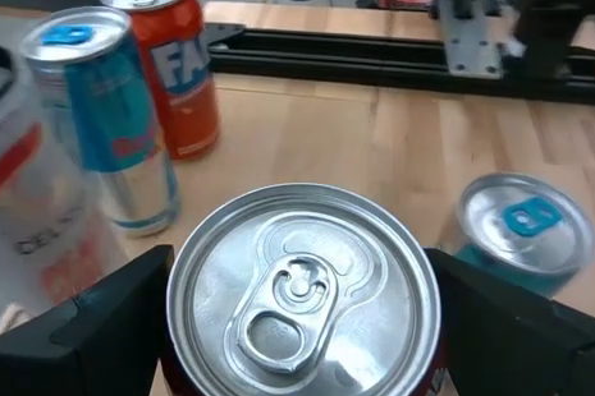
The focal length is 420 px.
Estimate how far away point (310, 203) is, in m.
0.097
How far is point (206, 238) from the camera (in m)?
0.092
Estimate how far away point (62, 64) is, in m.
0.181
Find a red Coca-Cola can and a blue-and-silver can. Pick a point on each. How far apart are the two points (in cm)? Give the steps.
Red Coca-Cola can: at (305, 303), depth ≈ 8.2 cm
Blue-and-silver can: at (78, 47), depth ≈ 18.9 cm
Offset across the image ≈ 12.7 cm
Depth offset = 18.9 − 8.2 = 10.7 cm
Straight-line distance = √(offset across the image² + depth offset²) = √(12.7² + 10.7²) = 16.6 cm
